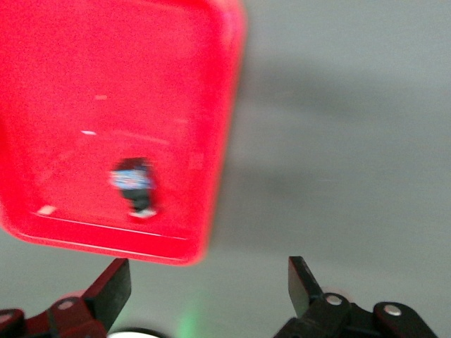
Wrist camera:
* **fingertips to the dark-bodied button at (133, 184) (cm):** 17.4
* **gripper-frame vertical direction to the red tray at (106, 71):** up
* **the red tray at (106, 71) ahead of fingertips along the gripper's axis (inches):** 4.5
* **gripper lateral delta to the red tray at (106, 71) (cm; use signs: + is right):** -10.8
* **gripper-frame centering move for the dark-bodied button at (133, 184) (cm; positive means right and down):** [-9.4, -3.6]
